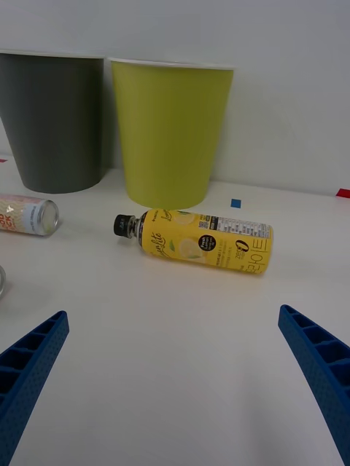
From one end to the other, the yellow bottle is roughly 8 inches.
